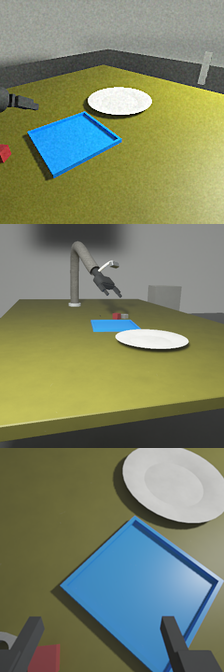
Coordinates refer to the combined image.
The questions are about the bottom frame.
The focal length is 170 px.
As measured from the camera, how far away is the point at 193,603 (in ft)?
0.904

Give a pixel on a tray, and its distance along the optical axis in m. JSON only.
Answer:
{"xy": [143, 591], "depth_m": 0.272}

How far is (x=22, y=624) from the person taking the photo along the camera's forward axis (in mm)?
229

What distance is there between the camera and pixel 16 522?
11.79 inches

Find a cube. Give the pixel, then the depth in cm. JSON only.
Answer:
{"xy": [45, 661], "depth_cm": 18.8}

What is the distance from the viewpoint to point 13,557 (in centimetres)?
27.0

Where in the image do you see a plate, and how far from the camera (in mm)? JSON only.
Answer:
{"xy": [176, 483], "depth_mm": 403}

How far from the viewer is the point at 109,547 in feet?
0.988

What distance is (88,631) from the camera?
23.7 centimetres

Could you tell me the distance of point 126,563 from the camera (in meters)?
0.291

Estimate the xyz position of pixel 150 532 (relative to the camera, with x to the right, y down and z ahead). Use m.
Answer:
(0.074, -0.052, 0.324)

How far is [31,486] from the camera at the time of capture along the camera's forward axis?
0.342 meters

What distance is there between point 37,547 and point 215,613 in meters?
0.319

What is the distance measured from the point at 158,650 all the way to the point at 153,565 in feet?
0.446

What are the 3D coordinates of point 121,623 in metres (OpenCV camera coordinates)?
(0.014, 0.095, 0.245)

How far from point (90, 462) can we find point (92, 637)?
380mm
